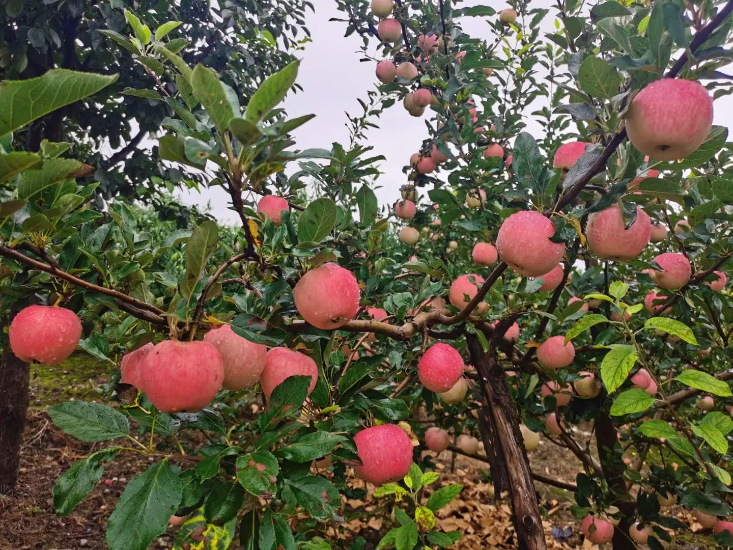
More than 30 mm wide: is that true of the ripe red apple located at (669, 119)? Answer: yes
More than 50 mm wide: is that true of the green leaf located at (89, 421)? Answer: no
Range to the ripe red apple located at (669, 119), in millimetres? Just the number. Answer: 489
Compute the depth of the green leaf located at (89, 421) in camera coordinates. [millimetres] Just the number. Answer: 582
